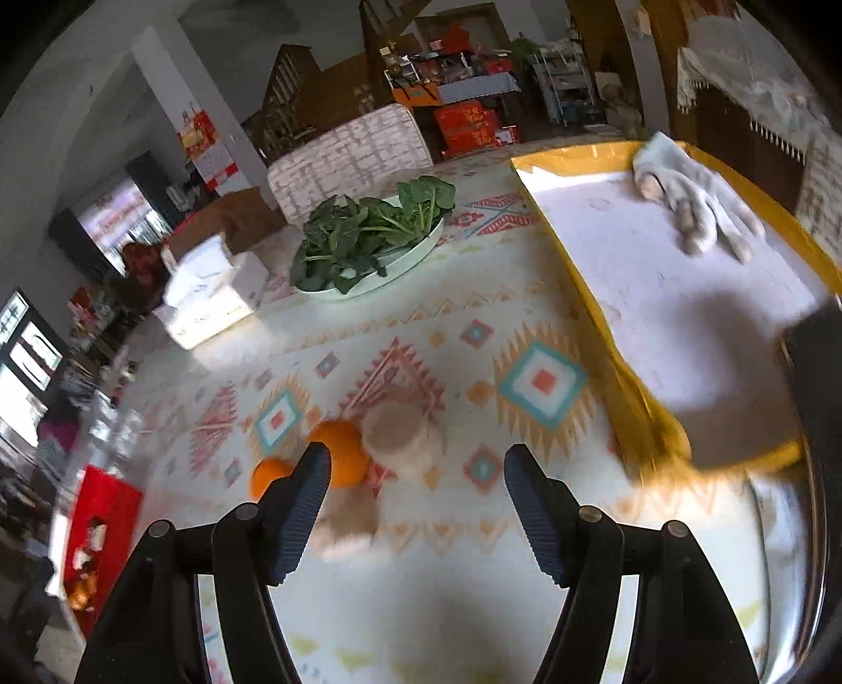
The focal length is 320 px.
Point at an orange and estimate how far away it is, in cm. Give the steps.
Position in the image: (340, 435)
Opposite edges: (326, 420), (356, 483)
Size in pixels = √((356 - 326)² + (483 - 420)²) = 70 px
Real size ≈ 3.5 cm
Depth = focal length × real size / size in pixels = 320 × 3.5 / 70 = 16.0 cm
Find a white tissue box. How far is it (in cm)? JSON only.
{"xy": [200, 319], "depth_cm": 34.1}
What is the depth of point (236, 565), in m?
0.052
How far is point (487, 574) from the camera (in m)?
0.114
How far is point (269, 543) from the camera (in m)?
0.065
